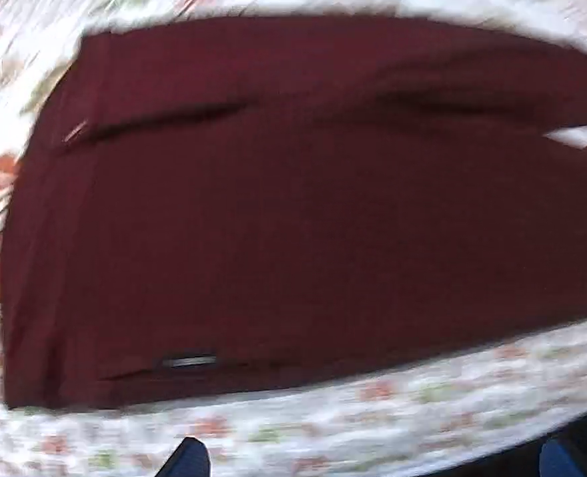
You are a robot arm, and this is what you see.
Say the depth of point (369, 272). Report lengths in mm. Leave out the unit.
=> 231
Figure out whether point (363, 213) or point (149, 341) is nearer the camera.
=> point (149, 341)
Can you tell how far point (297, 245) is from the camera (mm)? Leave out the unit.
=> 236
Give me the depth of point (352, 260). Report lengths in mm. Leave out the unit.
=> 234
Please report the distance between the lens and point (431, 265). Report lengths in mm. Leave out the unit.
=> 236
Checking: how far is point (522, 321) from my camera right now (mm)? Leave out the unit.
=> 226
